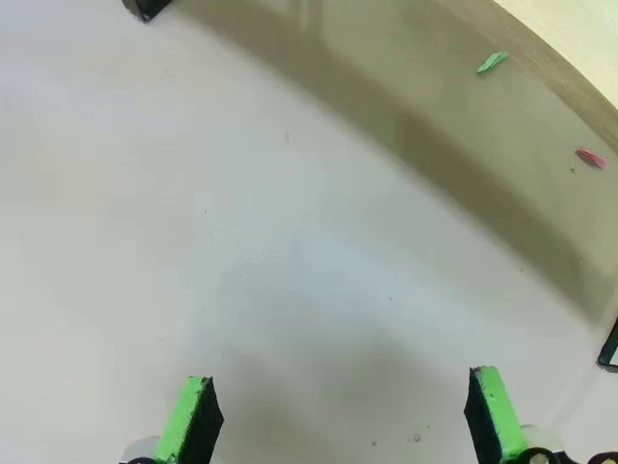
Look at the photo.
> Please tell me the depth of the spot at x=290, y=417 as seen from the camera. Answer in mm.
Somewhere near 231 mm.
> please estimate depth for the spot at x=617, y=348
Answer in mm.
I'd estimate 247 mm.
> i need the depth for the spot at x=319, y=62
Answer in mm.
Depth: 264 mm.
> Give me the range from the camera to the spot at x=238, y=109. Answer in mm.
256 mm, roughly.
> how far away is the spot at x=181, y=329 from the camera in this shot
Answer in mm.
I'd estimate 235 mm.
